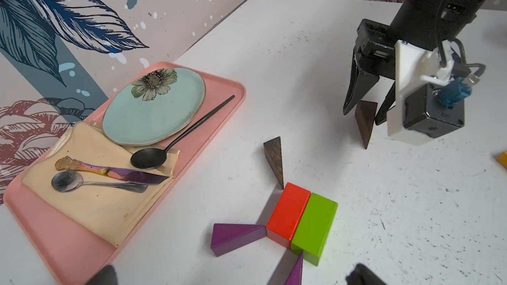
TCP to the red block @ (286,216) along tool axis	5.4 inches
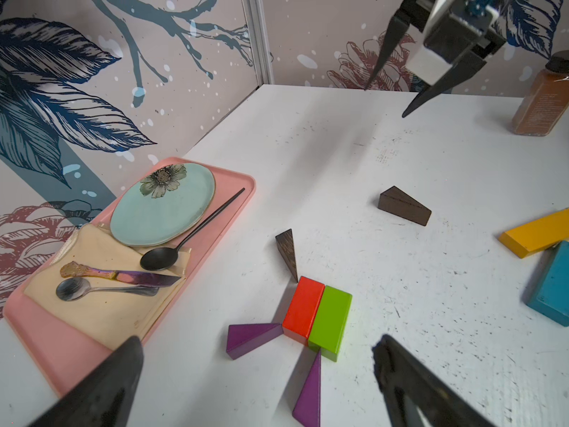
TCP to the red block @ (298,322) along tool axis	4.5 inches
